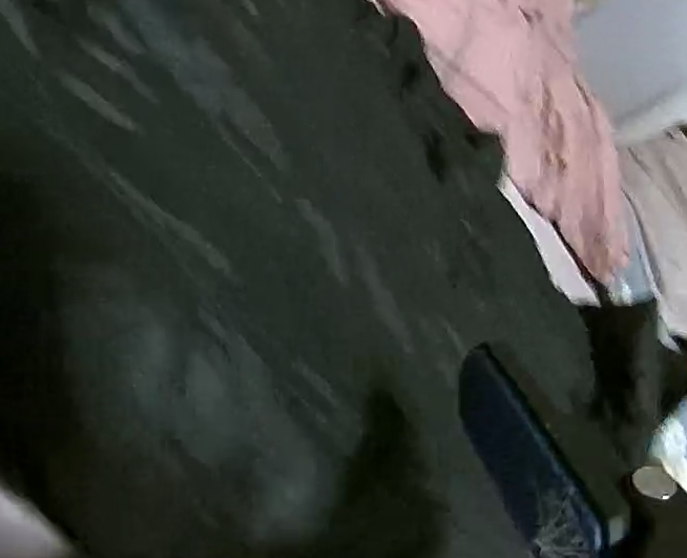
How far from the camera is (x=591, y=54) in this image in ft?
4.846

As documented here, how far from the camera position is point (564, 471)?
9.3cm

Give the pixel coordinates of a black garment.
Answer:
(48, 138)

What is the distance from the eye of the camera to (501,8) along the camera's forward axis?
663 millimetres

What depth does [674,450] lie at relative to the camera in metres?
0.798

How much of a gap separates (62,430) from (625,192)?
1212mm

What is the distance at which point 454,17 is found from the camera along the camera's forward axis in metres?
0.589

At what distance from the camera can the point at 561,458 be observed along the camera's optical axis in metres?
0.095

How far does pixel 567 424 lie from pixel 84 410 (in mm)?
82

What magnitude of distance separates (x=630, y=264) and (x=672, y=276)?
0.369 ft

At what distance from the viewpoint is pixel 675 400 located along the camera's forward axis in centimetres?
56.2

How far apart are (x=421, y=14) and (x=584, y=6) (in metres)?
1.014

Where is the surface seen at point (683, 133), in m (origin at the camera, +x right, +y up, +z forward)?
(0.881, 0.319, 1.457)

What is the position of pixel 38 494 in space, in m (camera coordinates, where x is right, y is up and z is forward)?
(-0.054, -0.043, 0.108)

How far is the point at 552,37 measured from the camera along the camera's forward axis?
869mm
